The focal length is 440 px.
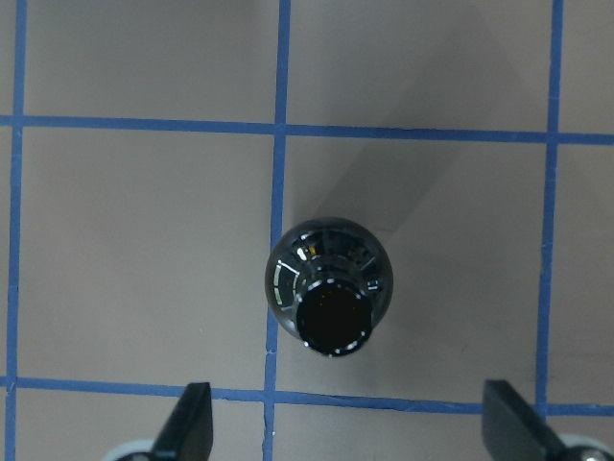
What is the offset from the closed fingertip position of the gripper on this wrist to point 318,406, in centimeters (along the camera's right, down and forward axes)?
(-0.6, 10.1, 24.0)

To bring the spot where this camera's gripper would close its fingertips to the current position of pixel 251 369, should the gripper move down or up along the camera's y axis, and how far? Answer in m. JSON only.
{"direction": "down", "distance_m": 0.067}

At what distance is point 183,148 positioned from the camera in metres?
0.400

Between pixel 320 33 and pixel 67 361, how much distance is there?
376 mm

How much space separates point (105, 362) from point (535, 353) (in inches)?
15.30

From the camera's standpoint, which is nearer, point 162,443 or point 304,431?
point 162,443

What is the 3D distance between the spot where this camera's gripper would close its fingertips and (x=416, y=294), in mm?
250

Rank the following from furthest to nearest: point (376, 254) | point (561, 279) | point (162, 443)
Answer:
point (561, 279), point (376, 254), point (162, 443)

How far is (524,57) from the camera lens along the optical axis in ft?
1.283

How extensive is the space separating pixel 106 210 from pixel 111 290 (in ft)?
0.238

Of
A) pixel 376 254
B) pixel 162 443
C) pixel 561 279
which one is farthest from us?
pixel 561 279

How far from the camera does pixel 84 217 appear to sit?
0.403 meters

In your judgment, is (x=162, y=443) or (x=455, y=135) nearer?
(x=162, y=443)

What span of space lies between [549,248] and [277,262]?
0.274m

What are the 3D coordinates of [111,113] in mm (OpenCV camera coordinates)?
(-180, -105, 401)

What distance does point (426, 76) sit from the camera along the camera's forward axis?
39.3 cm

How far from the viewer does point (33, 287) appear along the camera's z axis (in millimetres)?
405

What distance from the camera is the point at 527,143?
1.287 ft

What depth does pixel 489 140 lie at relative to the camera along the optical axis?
1.289 ft

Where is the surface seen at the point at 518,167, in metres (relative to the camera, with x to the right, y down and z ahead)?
(0.183, -0.055, 0.393)

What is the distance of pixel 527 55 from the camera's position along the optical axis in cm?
39.1

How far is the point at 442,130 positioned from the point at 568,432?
0.293 metres

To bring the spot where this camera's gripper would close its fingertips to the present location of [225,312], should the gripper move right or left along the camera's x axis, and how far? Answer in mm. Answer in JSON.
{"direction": "left", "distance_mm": 89}

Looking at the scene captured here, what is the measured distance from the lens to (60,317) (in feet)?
1.329

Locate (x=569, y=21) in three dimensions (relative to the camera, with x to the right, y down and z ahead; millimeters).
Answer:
(228, -184, 390)

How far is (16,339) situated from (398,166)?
0.383 metres
